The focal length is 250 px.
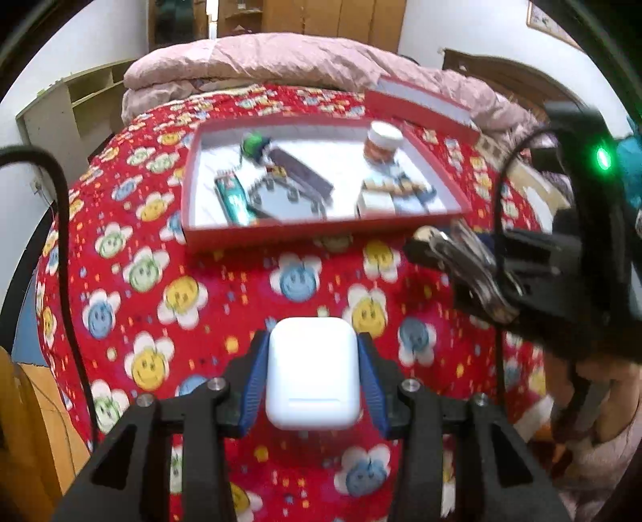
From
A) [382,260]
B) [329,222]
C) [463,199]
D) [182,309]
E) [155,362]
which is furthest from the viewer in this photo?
[463,199]

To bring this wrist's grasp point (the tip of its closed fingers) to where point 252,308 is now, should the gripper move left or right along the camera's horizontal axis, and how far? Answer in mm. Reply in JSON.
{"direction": "left", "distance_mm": 40}

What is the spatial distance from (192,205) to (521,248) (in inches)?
10.46

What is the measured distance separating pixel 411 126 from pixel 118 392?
24.33 inches

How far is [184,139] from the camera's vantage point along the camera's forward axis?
26.0 cm

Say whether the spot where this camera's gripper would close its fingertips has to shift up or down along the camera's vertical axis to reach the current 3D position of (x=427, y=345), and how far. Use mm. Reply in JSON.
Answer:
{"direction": "down", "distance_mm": 20}

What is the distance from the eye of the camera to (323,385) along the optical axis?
98 millimetres

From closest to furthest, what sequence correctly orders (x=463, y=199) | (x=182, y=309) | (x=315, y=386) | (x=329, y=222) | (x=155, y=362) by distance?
(x=315, y=386), (x=155, y=362), (x=182, y=309), (x=329, y=222), (x=463, y=199)

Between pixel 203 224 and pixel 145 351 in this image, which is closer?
pixel 145 351

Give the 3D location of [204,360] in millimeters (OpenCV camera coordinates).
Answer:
(-70, 57, 144)

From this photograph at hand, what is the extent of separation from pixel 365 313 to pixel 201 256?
5.29 inches

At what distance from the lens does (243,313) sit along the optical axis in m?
0.165

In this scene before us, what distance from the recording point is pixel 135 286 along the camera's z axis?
0.516ft

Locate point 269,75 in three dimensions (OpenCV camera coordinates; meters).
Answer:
(-0.127, -0.613, 0.569)

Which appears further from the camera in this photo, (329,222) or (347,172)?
(347,172)

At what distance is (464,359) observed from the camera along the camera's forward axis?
0.168 metres

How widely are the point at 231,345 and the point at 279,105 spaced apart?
0.469 metres

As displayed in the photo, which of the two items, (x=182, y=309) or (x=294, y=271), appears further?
(x=294, y=271)

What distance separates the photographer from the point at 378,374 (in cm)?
8.6

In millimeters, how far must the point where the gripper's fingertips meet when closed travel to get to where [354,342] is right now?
28

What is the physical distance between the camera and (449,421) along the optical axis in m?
0.064

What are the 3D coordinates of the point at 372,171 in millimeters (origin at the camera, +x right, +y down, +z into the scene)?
(72, -122, 266)

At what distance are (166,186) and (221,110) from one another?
0.264 meters

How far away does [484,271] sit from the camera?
85 mm

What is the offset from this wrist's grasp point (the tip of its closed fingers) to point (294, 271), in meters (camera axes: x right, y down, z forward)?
(-0.012, -0.037, 0.056)

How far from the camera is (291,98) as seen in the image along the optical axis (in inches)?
17.78
